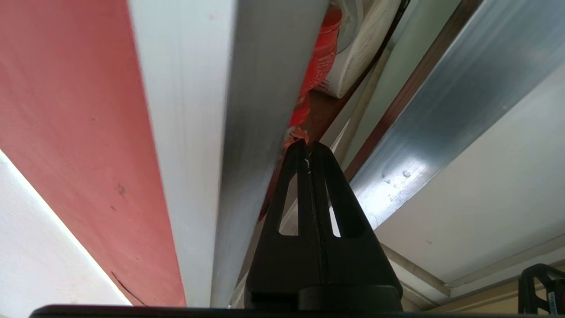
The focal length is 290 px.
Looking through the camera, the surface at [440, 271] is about 1.083 m away.
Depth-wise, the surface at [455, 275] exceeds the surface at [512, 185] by 0.293 m.
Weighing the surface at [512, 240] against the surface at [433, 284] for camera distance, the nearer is the surface at [512, 240].
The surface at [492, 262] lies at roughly 0.934 m from the camera.
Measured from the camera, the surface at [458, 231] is 0.920 m away.
